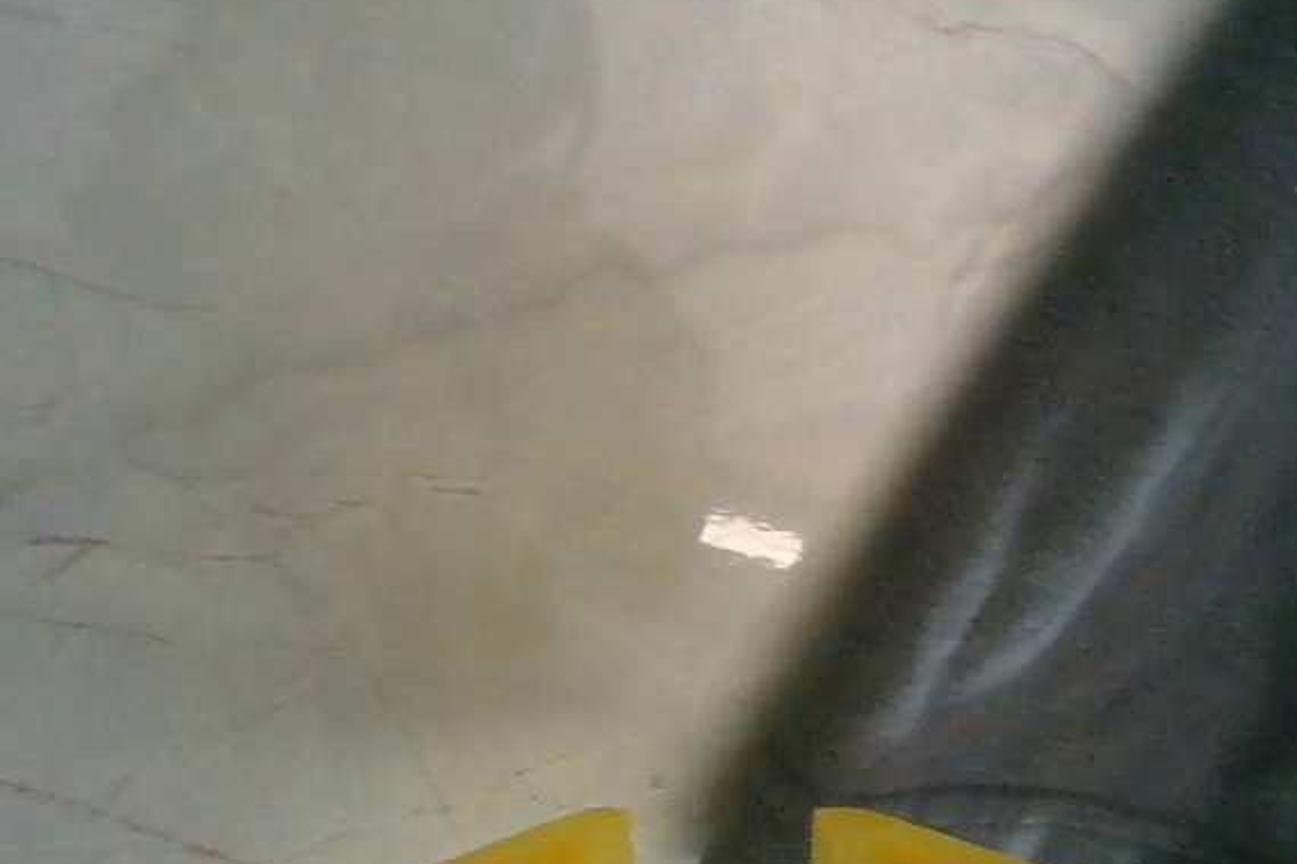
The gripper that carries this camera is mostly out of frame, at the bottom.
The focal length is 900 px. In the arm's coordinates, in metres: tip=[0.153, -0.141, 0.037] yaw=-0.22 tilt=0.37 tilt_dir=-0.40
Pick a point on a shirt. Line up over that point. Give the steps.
Shirt: pixel (1186, 559)
Where the gripper would land: (653, 708)
Gap right in the image ≈ 0.081 m
Gap up in the image ≈ 0.006 m
Image right, in the arm's axes = (cos(yaw), sin(yaw)) = (cos(-0.22), sin(-0.22)) = (0.976, -0.218)
Image up, in the arm's axes = (-sin(yaw), cos(yaw)) = (0.218, 0.976)
Move = gap right × image right + gap up × image up = 0.081 × (0.976, -0.218) + 0.006 × (0.218, 0.976) = (0.080, -0.012) m
New position = tip + move = (0.153, -0.141) + (0.080, -0.012) = (0.233, -0.153) m
Distance to move = √(0.080² + (-0.012)²) = 0.081 m
Already lined up (within 0.02 m)? 0.081 ≥ 0.02, so no
